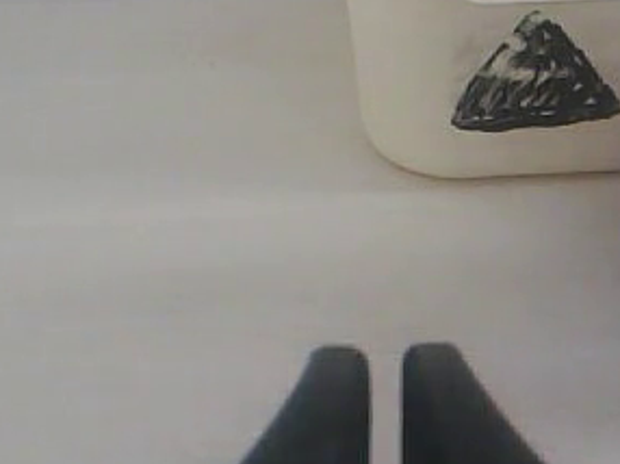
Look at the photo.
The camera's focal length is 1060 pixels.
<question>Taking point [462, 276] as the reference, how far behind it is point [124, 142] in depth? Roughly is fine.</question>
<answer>111 mm.</answer>
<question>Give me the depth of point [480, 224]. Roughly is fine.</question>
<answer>457 mm.</answer>
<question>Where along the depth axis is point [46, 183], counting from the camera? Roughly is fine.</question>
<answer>513 mm.</answer>
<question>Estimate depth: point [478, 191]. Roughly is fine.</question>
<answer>478 mm.</answer>
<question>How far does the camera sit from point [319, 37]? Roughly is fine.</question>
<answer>622 mm.</answer>
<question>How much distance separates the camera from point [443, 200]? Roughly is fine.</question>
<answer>474 mm.</answer>
